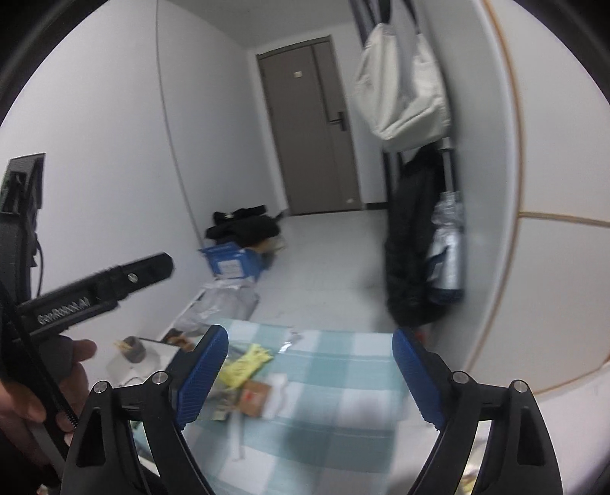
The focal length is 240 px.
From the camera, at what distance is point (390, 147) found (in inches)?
15.26

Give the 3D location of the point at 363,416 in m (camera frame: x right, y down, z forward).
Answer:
(0.076, 0.224, 0.286)

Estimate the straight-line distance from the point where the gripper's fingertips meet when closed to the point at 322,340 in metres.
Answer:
0.331

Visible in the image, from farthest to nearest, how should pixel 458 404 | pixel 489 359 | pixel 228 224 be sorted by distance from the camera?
pixel 228 224 > pixel 489 359 > pixel 458 404

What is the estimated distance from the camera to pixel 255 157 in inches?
79.44

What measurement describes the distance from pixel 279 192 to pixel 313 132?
751mm

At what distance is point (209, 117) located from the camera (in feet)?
4.381

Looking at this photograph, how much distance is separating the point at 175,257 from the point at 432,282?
1.229 meters

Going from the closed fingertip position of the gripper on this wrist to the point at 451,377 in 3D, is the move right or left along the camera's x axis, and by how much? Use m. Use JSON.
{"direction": "right", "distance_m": 0.050}

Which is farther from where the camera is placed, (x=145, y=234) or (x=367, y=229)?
(x=367, y=229)

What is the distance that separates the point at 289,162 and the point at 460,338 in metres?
2.341

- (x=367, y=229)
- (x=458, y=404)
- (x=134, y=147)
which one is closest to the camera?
(x=458, y=404)

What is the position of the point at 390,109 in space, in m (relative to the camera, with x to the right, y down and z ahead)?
(0.150, -0.293, 0.356)

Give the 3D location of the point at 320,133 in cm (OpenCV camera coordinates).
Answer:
(9.0, -130.6, 208.6)

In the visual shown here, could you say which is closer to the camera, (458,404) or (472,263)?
(458,404)

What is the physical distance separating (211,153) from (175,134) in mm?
361

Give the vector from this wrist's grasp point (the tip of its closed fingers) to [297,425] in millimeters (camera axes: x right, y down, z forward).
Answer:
(-22, 207, 164)

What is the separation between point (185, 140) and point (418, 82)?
136.4 cm

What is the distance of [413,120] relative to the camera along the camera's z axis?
12.60 inches

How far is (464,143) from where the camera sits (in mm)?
305

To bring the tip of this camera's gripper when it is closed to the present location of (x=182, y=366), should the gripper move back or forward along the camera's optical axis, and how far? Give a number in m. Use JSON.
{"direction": "back", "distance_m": 0.055}

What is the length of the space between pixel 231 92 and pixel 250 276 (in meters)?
1.599

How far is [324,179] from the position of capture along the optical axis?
2.343 metres

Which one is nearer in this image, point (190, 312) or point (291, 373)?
point (291, 373)

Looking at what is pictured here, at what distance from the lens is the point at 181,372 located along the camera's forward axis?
0.234 ft

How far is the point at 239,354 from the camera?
416 mm

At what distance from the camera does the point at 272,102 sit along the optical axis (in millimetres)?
2004
